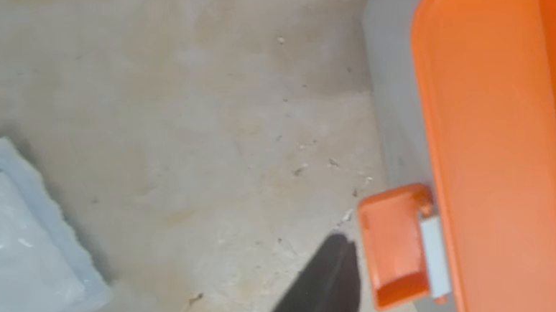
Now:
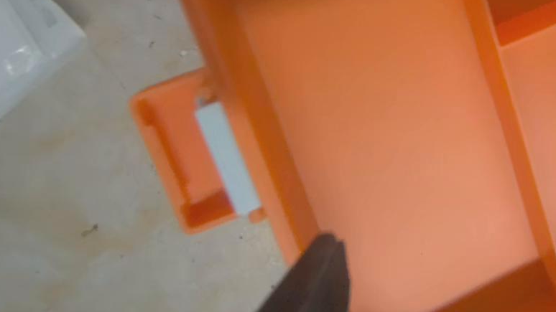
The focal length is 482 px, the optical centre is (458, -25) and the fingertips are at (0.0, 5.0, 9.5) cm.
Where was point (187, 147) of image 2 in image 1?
[391, 246]
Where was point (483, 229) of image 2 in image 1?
out of view
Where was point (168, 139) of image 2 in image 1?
[376, 239]
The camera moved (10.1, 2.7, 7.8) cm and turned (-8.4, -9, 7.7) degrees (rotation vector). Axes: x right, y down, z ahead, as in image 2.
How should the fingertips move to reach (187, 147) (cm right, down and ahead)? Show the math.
Same point in image 1: (391, 246)
Lens distortion: small
Without the rotation = (391, 246) rotated by (8.4, 9, -7.7) degrees = (499, 160)
Disparity in x = 499 - 187 = 312 px
Pixels from centre = 499 - 458 = 41 px
Depth = (focal length * move right - pixels from centre * move ahead) / disparity = (482 * 10.1 - 41 * 7.8) / 312 = (4868.2 - 319.8) / 312 = 4548.4 / 312 = 14.6 cm
Right of the camera ≈ -8.2 cm
Down from the camera ≈ 4.9 cm
Offset = (right, down, depth) - fingertips = (-8.2, 4.9, 14.6) - (0.0, 5.0, 9.5) = (-8.2, -0.1, 5.1) cm
Between the fingers? no
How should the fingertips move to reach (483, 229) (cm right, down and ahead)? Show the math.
Same point in image 1: out of view, so can't triangulate
Depth by eye ≈ 17.4 cm
Right of the camera ≈ 0.9 cm
Down from the camera ≈ 8.5 cm
Offset = (right, down, depth) - fingertips = (0.9, 8.5, 17.4) - (0.0, 5.0, 9.5) = (0.9, 3.5, 7.9) cm
Between the fingers? no
